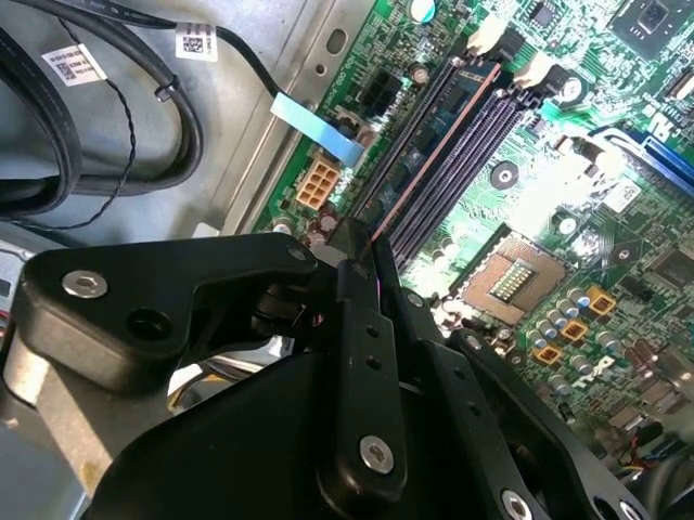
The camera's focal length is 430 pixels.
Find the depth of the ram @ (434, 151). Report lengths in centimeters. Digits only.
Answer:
16.5
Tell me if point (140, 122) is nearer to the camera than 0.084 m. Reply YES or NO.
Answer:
NO
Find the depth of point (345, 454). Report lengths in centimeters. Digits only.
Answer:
6.0
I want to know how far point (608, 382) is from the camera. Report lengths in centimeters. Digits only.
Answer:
24.2
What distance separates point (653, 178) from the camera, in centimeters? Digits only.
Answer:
18.2
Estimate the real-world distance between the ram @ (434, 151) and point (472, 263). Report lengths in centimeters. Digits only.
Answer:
6.1
